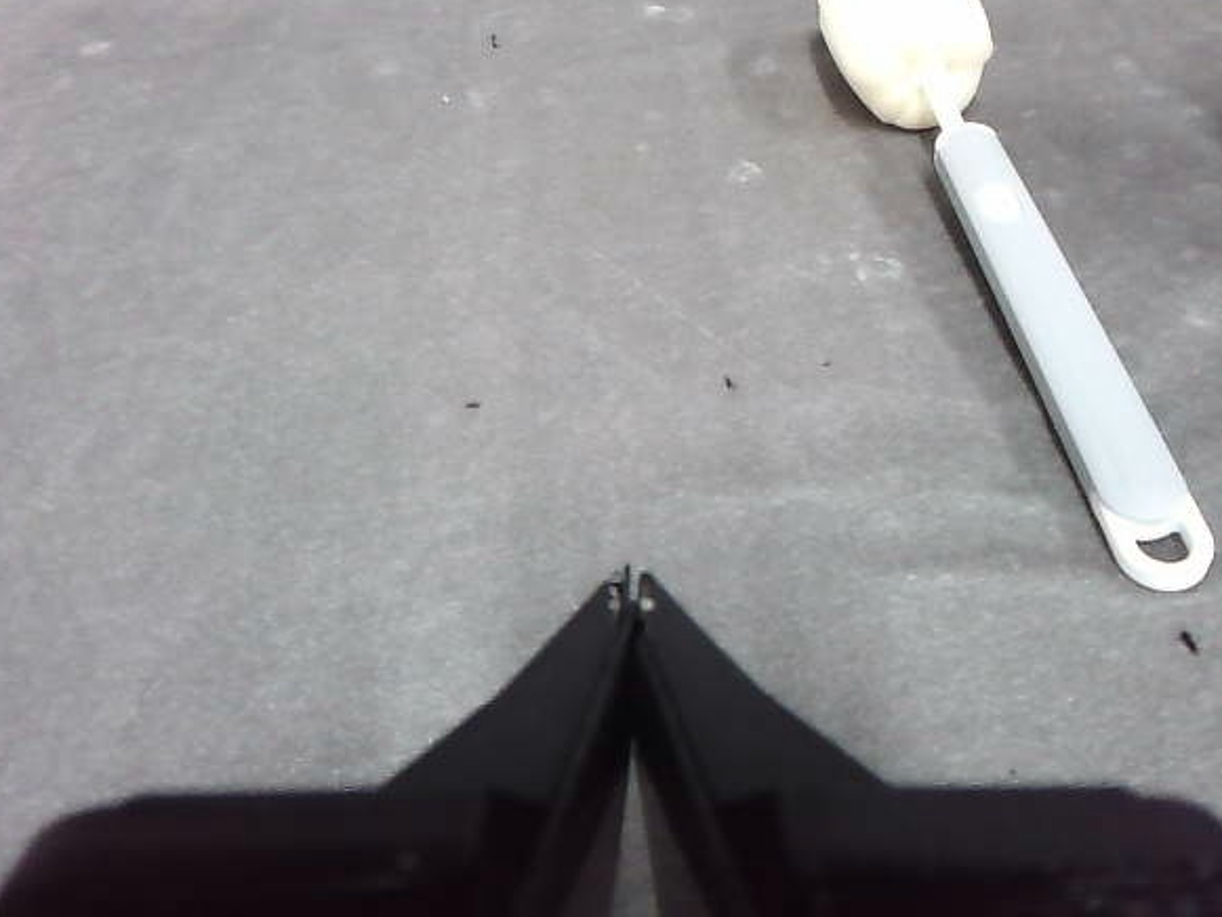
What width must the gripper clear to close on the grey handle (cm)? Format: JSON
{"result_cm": 1.9}
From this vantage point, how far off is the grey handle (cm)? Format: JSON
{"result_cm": 20.9}
